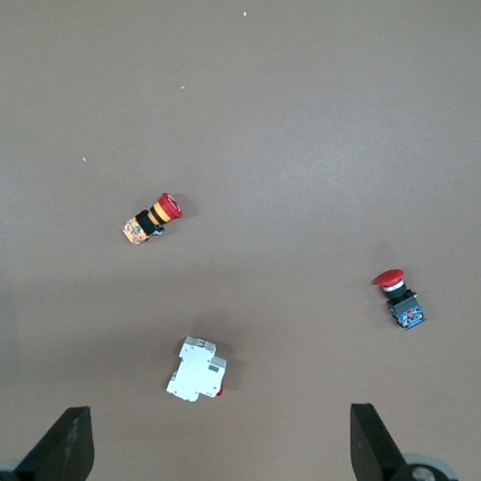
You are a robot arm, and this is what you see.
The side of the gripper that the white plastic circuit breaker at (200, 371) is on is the left.
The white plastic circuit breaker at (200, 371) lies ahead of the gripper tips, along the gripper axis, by 419 millimeters.
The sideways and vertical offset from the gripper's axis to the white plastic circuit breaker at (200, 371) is 53 millimeters left and 150 millimeters down.
